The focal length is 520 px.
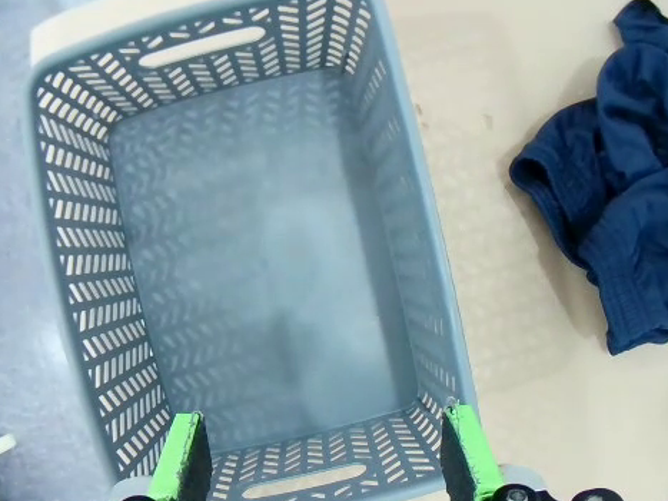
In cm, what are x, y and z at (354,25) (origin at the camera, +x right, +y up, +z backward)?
(1.2, 14.5, -31.2)

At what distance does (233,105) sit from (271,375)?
21.3 cm

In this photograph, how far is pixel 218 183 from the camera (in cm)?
39.0

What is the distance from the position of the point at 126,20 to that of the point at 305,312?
0.292m

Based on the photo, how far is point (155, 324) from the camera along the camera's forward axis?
1.274 feet

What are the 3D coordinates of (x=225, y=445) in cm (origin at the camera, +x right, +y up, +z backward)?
(-8.9, -15.6, -39.0)

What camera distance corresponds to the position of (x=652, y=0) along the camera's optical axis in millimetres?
406

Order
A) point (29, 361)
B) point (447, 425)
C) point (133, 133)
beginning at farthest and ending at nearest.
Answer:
point (29, 361) → point (133, 133) → point (447, 425)

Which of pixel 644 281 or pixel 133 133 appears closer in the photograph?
pixel 644 281

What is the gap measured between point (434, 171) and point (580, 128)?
125 mm

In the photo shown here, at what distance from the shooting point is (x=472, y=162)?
1.315 ft

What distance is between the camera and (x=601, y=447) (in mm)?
407

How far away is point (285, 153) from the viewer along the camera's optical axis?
1.284 feet

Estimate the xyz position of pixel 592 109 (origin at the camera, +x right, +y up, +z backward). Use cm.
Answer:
(21.1, 11.9, -37.9)

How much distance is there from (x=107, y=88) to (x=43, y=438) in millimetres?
1299

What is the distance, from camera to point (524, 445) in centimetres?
40.4

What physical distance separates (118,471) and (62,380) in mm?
1156

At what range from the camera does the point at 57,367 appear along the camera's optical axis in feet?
4.063

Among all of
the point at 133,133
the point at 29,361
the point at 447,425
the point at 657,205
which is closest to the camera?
the point at 447,425

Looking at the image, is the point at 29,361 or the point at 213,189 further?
the point at 29,361

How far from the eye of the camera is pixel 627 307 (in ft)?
1.129

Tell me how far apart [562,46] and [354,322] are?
30.2 cm

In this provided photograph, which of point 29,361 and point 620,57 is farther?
point 29,361
